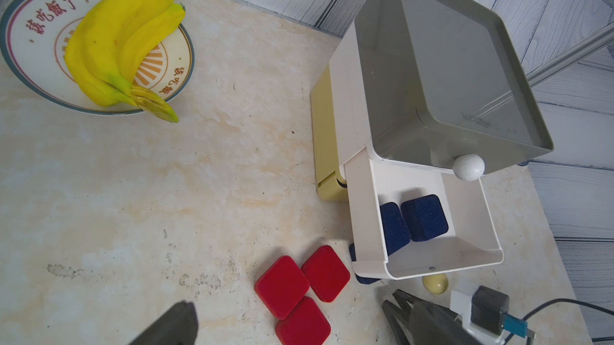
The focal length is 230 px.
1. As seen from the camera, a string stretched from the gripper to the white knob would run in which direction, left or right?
right
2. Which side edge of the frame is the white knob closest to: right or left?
right
